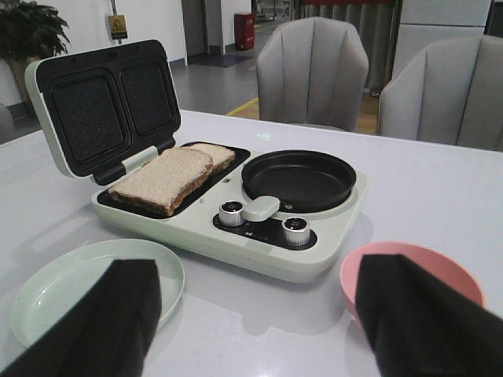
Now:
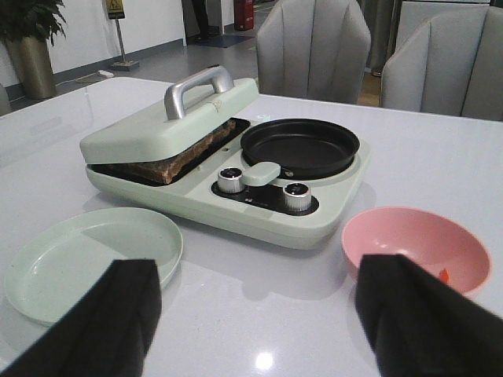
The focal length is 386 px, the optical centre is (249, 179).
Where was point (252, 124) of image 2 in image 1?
[252, 154]
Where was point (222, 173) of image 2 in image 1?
[223, 206]
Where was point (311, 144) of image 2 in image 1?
[310, 175]
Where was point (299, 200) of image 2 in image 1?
[298, 235]
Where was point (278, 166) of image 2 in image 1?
[278, 200]
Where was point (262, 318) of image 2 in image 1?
[262, 354]
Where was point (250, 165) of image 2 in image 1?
[250, 198]
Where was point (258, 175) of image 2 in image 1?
[258, 211]
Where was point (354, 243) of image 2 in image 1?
[352, 278]
